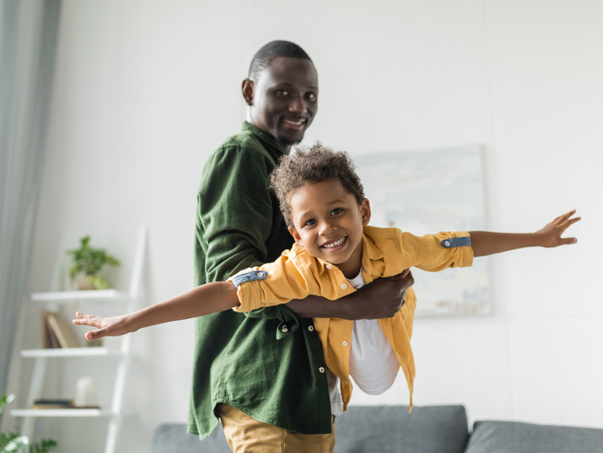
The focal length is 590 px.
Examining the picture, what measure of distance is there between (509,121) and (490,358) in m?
1.09

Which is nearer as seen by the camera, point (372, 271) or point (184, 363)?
point (372, 271)

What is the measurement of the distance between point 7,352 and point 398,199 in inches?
82.9

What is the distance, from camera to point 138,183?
3.21 m

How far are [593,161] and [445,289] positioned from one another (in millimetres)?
877

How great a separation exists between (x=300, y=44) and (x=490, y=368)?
1846mm

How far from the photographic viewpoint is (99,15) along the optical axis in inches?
136

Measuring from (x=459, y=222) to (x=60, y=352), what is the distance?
1979 millimetres

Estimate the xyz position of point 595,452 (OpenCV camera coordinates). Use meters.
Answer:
(1.00, 0.77, 1.98)

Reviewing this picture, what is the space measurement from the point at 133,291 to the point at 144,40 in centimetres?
141

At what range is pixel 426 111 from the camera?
2.85 metres

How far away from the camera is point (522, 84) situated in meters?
2.75

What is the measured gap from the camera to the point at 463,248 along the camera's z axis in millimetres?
1266

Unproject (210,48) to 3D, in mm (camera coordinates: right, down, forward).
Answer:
(-494, -966, 3230)

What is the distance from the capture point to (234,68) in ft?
10.4

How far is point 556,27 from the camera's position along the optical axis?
2.76 m

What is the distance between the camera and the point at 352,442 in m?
2.26

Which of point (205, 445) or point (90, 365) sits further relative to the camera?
point (90, 365)

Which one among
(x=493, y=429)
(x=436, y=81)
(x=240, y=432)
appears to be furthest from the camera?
(x=436, y=81)

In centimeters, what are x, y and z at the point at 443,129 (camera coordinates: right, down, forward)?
(68, -47, 281)

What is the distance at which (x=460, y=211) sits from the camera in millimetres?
2696

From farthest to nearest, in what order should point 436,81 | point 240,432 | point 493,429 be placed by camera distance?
point 436,81, point 493,429, point 240,432

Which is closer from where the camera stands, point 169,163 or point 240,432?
point 240,432
